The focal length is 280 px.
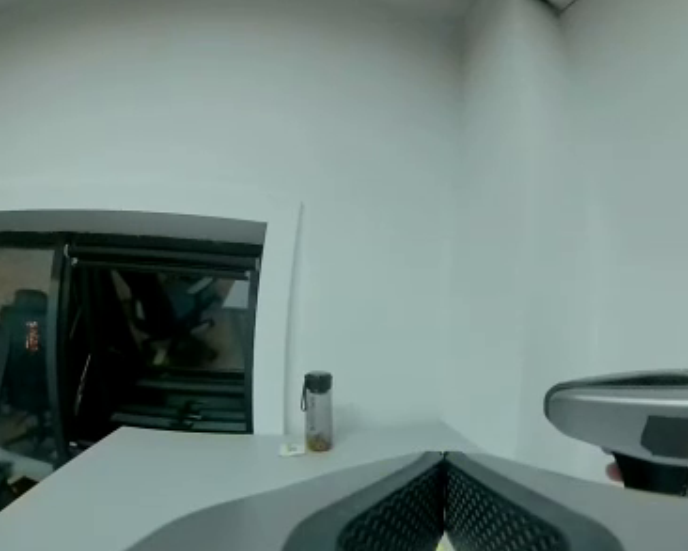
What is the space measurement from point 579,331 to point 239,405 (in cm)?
122.6

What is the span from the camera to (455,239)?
2.964 feet

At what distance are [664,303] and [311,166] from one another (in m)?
1.024

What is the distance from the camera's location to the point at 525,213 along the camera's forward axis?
58.0 cm

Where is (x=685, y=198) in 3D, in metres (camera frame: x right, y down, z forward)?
(0.674, -0.206, 0.313)

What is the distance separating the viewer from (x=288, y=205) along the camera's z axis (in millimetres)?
886

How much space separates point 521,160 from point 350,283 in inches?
23.38

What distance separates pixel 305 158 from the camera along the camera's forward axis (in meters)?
0.922

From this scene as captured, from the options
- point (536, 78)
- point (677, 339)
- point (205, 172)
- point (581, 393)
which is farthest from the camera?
point (205, 172)

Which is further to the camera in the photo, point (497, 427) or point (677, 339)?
point (497, 427)

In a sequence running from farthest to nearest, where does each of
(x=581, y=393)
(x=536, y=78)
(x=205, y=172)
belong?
(x=205, y=172), (x=536, y=78), (x=581, y=393)

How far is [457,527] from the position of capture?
0.235 feet

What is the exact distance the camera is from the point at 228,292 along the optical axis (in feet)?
3.756

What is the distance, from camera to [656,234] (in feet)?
1.237

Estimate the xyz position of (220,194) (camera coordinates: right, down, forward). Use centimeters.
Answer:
(-37.1, -24.1, 87.4)

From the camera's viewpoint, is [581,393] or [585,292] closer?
[581,393]

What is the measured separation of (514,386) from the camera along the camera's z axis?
0.527m

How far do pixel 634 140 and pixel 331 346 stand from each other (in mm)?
1018

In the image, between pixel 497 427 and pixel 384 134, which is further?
pixel 384 134

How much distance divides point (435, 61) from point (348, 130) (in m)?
0.557

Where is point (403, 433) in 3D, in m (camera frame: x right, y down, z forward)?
(0.153, 0.465, 0.746)

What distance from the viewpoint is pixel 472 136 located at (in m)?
0.889

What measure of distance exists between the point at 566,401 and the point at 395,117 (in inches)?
42.95
